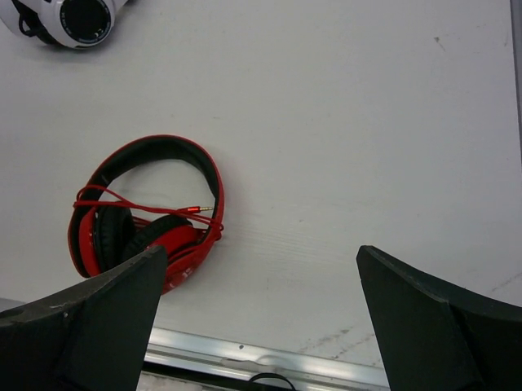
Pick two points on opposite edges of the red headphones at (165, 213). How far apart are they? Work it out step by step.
Physical span ≈ 16.2 cm
Edges: (76, 196), (222, 225)
Span in the image = √((222 - 76)² + (225 - 196)²) = 149 px
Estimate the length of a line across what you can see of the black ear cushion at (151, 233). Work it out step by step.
Physical span ≈ 6.4 cm
Edges: (124, 249), (182, 217)
Span in the image = √((182 - 124)² + (249 - 217)²) = 66 px
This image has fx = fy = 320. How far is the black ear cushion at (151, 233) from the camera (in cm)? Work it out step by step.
Distance = focal length × physical span / span in the image = 320 × 6.4 / 66 = 31.0 cm
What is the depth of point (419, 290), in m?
0.09
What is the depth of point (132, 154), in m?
0.39
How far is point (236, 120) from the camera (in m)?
0.43
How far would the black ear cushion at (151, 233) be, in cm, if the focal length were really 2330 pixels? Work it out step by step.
Distance = focal length × physical span / span in the image = 2330 × 6.4 / 66 = 225.9 cm
